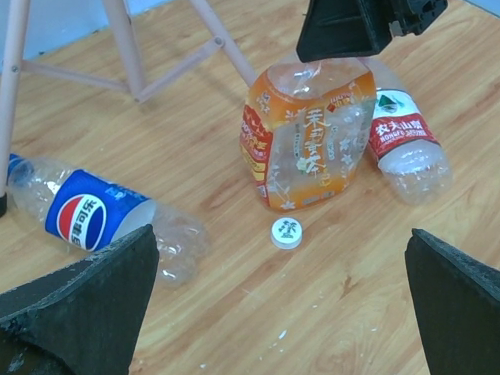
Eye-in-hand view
Operator: In this frame, does nudging the bottle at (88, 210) right put more distance between it and the gripper? Format: JSON
Robot: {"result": false}
Operator: Hey, how would you shift the bottle at (88, 210) so it ends up where the white cap at (285, 227) is? Use the camera's left/right, up/down and forward/back. (Unit: centimetres) Use signs: + is right and up and forward. Format: JSON
Robot: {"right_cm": 17.3, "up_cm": -1.8, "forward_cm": 4.0}
